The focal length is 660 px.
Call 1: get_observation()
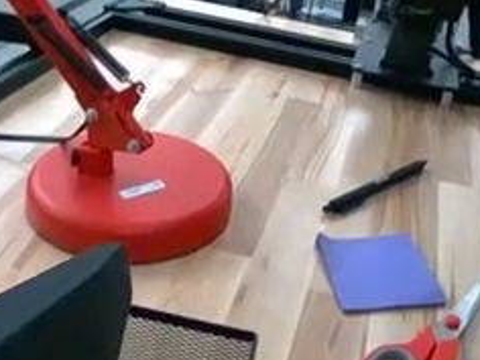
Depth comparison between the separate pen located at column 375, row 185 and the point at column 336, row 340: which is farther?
the separate pen located at column 375, row 185
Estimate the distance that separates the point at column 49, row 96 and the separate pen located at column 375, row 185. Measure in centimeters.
32.6 cm
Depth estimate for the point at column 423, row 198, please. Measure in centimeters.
56.5 cm
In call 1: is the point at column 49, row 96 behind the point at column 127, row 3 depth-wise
no
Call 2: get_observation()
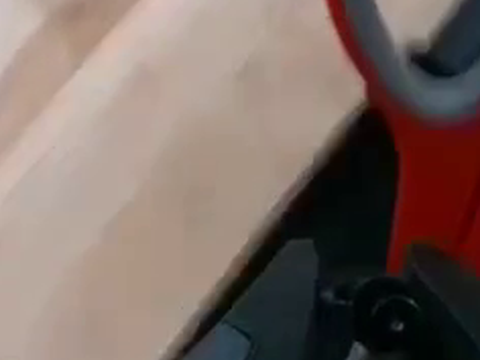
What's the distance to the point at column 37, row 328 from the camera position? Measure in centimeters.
23.9 cm
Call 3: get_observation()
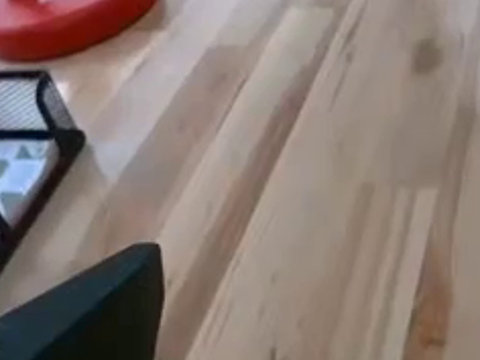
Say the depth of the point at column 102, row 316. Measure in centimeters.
8.6 cm
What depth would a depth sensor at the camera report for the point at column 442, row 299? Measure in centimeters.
27.3 cm
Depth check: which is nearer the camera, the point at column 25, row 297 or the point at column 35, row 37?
the point at column 25, row 297
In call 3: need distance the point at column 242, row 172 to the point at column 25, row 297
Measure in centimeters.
12.6 cm
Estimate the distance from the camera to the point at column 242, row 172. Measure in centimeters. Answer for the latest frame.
36.5 cm
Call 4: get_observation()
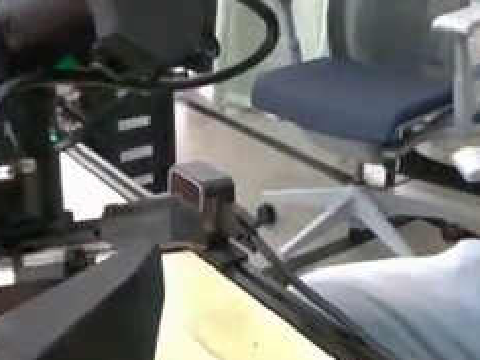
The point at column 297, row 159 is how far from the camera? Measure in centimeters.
255.3 cm
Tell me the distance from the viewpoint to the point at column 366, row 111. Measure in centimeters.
166.9 cm
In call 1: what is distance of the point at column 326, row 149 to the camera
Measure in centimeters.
62.8 cm
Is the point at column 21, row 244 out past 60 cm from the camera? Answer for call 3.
no
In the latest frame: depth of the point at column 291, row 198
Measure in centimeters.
201.1 cm
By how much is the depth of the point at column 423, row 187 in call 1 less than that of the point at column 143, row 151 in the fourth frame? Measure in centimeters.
34.2 cm
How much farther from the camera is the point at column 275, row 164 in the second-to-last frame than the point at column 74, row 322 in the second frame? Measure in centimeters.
12.5 cm
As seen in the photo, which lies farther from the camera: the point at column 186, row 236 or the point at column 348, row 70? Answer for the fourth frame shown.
the point at column 348, row 70
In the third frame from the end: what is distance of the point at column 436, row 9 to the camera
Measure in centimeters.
22.4 cm
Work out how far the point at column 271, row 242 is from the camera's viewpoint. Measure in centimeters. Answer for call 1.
49.2 cm
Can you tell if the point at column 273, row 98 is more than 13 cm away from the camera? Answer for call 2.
yes
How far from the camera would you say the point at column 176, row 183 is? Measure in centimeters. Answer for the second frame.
23.5 cm
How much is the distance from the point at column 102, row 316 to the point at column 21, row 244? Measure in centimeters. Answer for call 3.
29.7 cm
